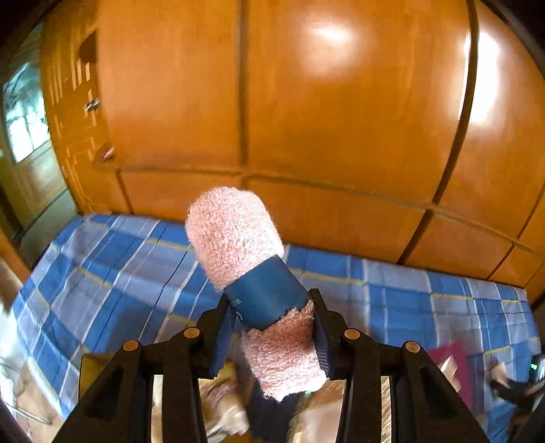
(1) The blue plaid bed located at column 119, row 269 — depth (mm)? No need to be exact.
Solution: 391mm
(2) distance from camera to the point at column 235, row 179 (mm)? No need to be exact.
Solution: 394mm
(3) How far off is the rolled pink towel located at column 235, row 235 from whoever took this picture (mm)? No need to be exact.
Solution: 107mm
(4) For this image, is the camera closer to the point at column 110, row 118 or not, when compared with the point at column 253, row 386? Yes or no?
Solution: no
